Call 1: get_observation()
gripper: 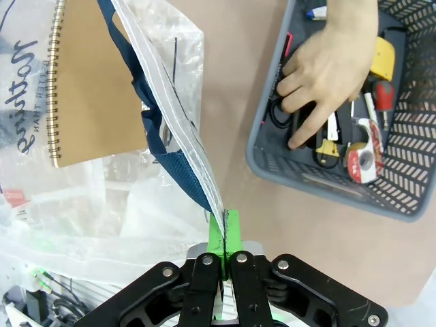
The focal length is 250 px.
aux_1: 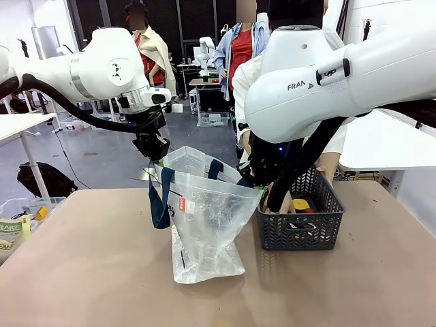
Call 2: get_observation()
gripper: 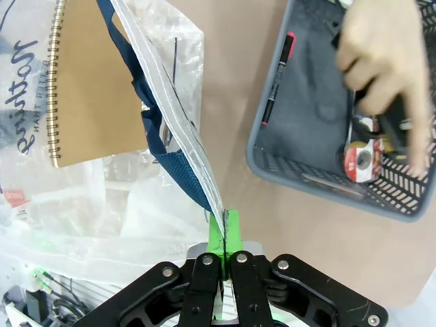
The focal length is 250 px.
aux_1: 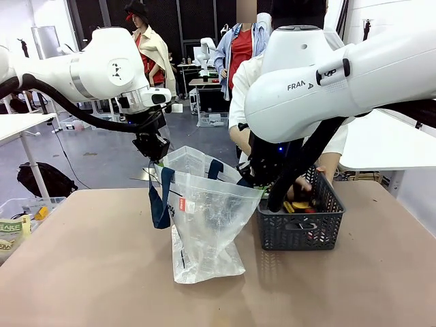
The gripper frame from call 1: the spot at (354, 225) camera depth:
349 mm
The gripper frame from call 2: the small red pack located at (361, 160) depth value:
320 mm
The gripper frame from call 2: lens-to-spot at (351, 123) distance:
319 mm
